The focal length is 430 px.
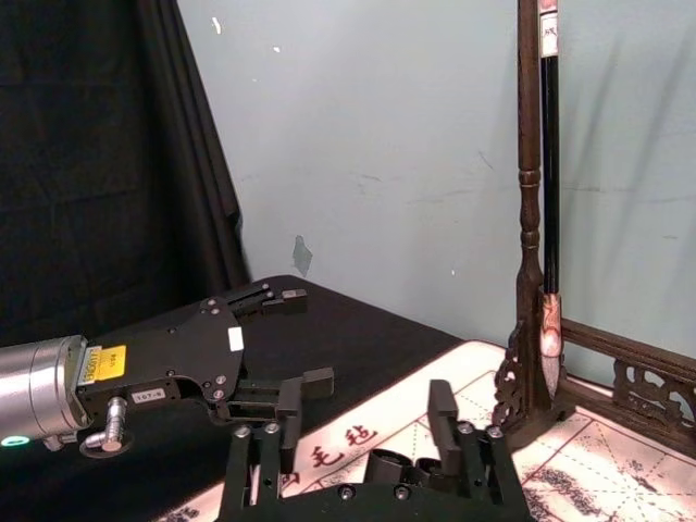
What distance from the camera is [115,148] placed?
31.72 inches

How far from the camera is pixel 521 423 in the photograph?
32.1cm

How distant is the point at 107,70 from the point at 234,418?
0.79 meters

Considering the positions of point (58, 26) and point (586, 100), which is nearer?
point (586, 100)

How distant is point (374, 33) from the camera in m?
0.49

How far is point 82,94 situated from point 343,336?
655 millimetres

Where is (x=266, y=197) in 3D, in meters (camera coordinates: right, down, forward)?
(-0.155, -0.123, 0.806)

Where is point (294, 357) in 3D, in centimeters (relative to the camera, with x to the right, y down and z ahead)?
(-6.4, 11.0, 49.6)

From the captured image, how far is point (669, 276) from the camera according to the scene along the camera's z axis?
331 millimetres

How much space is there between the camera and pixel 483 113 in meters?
0.41

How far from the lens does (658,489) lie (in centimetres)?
27.7

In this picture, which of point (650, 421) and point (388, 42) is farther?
point (388, 42)

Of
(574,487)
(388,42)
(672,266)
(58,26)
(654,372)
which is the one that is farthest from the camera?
(58,26)

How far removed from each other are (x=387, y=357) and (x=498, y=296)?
137mm

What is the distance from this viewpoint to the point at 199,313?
30.0cm

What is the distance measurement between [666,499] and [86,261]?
0.88m

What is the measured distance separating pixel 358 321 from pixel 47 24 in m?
0.72

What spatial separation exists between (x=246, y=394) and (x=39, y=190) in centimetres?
69.6

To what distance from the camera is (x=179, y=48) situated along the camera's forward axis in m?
0.82

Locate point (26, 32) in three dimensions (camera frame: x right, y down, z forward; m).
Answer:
(-0.525, -0.376, 0.691)

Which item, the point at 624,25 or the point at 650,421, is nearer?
the point at 650,421

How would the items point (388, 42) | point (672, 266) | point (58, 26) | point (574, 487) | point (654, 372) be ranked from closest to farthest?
1. point (654, 372)
2. point (574, 487)
3. point (672, 266)
4. point (388, 42)
5. point (58, 26)

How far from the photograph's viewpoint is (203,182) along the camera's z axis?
0.87 m
